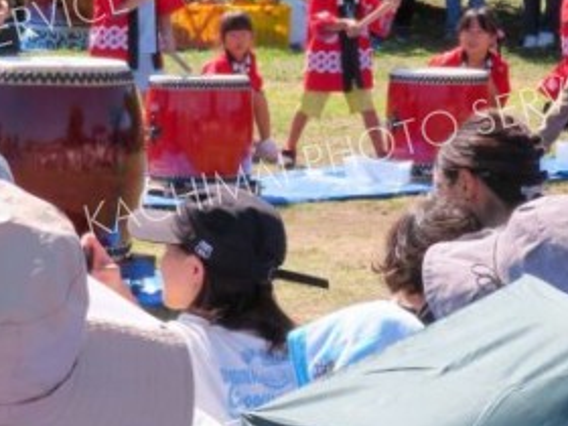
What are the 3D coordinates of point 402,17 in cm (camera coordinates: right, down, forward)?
(93, -154, 1753)

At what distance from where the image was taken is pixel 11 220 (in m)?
2.12

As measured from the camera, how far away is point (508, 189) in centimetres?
471

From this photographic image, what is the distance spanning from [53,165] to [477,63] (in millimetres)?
3573

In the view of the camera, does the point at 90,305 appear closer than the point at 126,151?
Yes

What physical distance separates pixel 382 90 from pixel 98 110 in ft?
19.7

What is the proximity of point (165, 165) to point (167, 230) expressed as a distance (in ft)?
17.7

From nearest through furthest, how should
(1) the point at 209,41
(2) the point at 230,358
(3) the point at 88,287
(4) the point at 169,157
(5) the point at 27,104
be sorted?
(3) the point at 88,287, (2) the point at 230,358, (5) the point at 27,104, (4) the point at 169,157, (1) the point at 209,41

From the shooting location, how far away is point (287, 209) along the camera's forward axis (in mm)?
9547

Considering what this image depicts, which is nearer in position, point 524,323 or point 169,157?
point 524,323

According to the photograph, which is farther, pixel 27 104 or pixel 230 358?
pixel 27 104

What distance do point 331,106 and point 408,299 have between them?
8.75 m

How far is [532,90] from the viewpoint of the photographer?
44.6 ft

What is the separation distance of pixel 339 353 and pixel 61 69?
165 inches

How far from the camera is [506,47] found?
648 inches

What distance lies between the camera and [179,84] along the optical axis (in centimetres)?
963

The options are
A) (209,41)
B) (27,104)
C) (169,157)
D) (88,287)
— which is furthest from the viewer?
(209,41)

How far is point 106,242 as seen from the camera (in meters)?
8.03

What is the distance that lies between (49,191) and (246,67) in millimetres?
2668

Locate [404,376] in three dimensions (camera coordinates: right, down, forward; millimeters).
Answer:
(128, 173, 2366)

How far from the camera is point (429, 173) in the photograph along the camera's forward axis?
34.4ft

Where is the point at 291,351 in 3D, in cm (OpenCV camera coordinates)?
(1, 24, 393)

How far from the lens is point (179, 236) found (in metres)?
4.31
